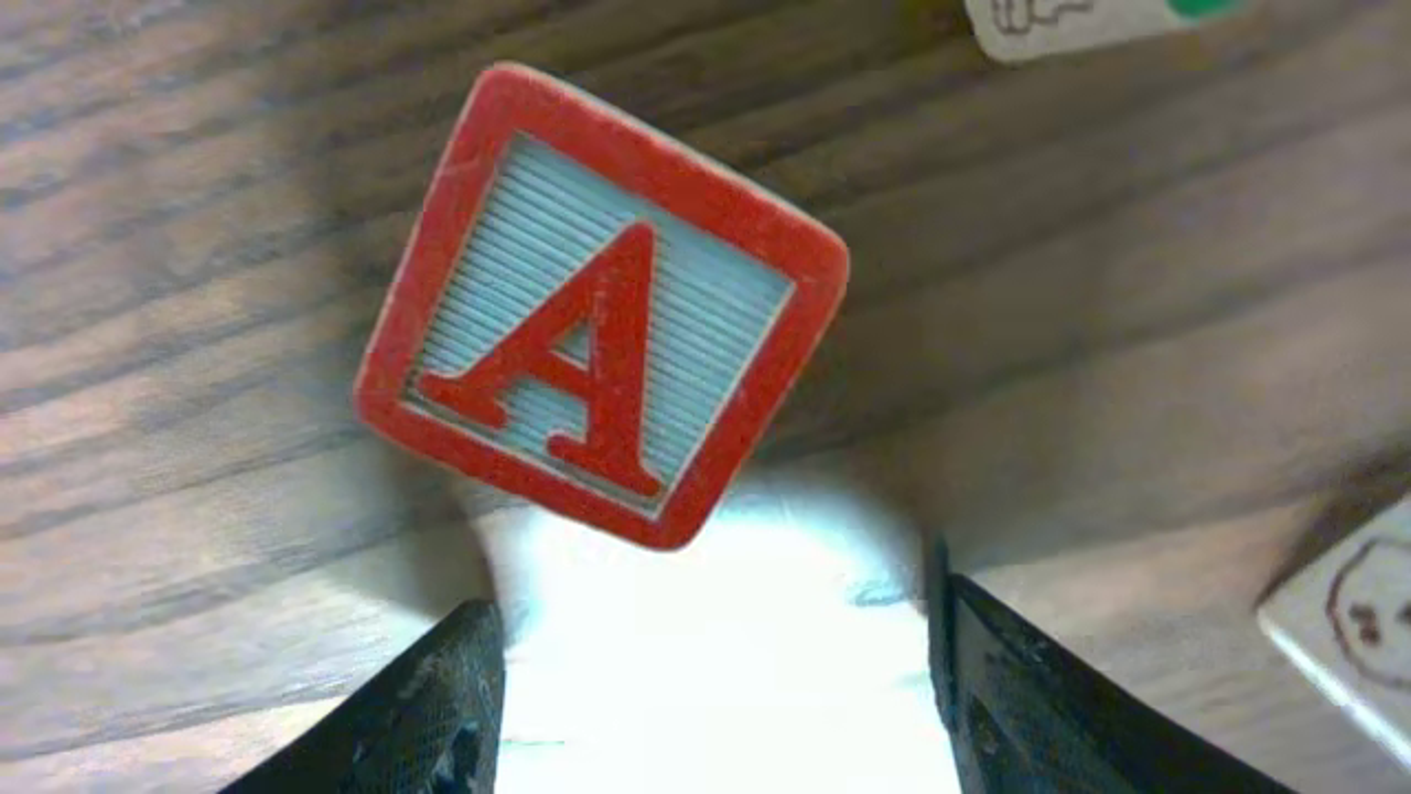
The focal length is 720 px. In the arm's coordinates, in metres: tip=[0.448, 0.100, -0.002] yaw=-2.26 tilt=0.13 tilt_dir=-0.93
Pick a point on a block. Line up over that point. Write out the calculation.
Block: pixel (1334, 618)
Going straight down, the gripper lands at: (696, 630)
Gap right in the image ≈ 0.083 m
Gap up in the image ≈ 0.006 m
Image right, in the arm's axes = (cos(yaw), sin(yaw)) = (cos(-2.26), sin(-2.26)) = (-0.636, -0.772)
Image up, in the arm's axes = (-sin(yaw), cos(yaw)) = (0.772, -0.636)
Move = gap right × image right + gap up × image up = 0.083 × (-0.636, -0.772) + 0.006 × (0.772, -0.636) = (-0.048, -0.068) m
Goal = tip + move = (0.448, 0.100) + (-0.048, -0.068) = (0.400, 0.032) m
Distance to move = √((-0.048)² + (-0.068)²) = 0.083 m
Lined up before moving (within 0.02 m)? 0.083 ≥ 0.02, so no
